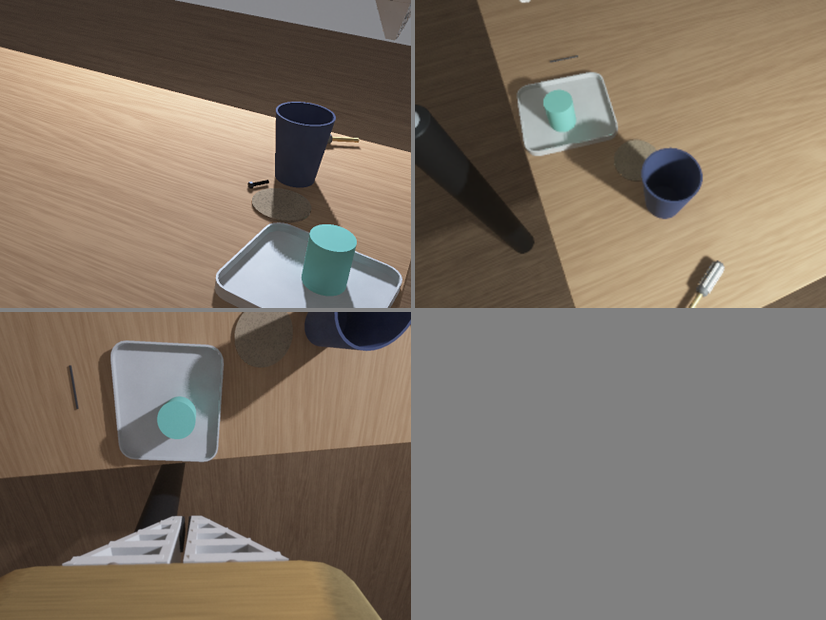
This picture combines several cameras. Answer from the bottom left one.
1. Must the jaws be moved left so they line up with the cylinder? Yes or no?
yes
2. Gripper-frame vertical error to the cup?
up: 5 in
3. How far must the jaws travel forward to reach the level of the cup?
~10 in
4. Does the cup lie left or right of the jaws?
right
